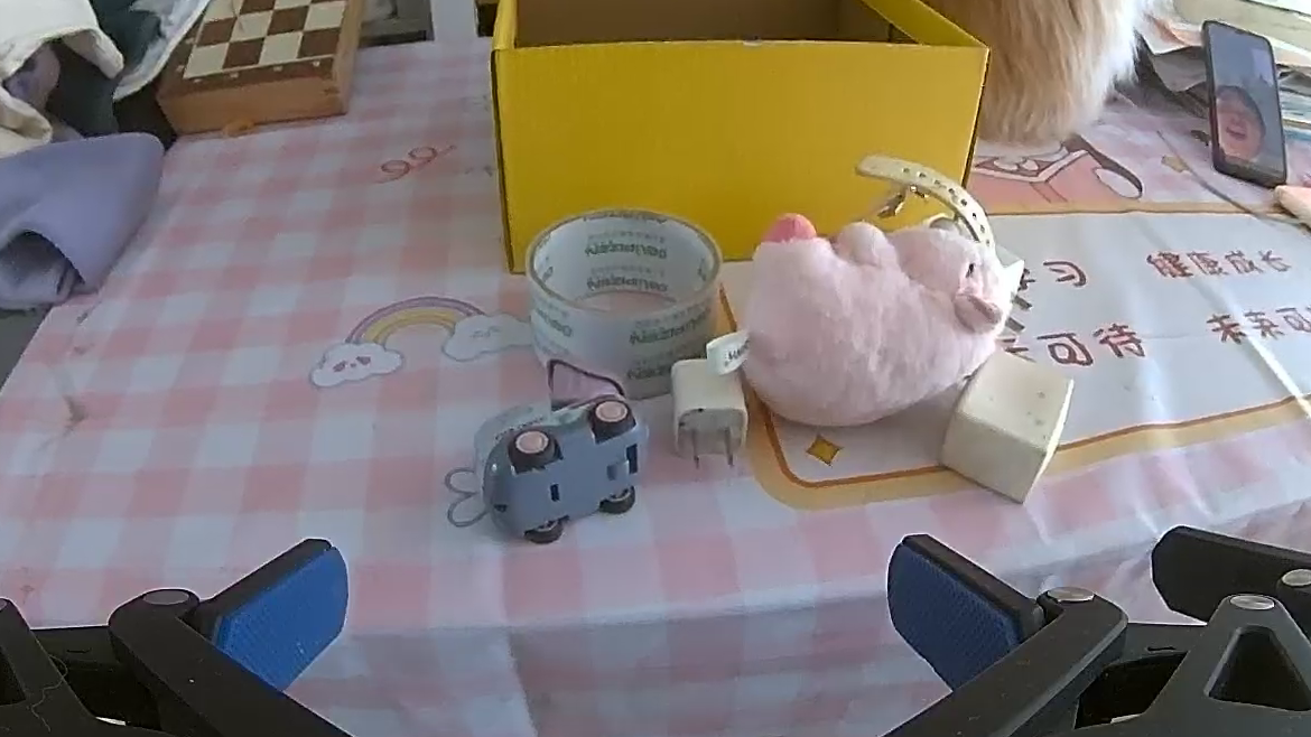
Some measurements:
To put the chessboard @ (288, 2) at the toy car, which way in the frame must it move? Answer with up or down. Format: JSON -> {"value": "down"}
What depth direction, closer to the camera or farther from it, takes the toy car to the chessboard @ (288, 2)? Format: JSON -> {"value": "farther"}
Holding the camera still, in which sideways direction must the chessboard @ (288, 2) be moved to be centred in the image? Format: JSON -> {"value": "right"}
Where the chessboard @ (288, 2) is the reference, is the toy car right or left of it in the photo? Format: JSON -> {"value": "right"}
